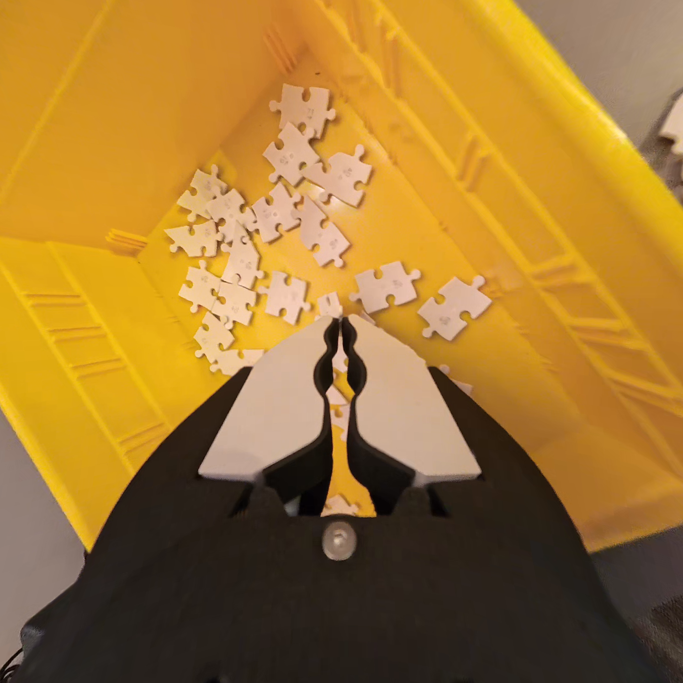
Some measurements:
### Estimate depth: the yellow bin @ x=111, y=148. In metres, please. Answer in a sentence.
I'd say 0.154 m.

### Report the depth difference of the point at x=333, y=279 with respect to the point at x=570, y=326. In metres, please. Tell me briefly.
Around 0.073 m, I think.

### Is it the case that the point at x=407, y=447 lies farther from the camera than the point at x=177, y=408?
nope

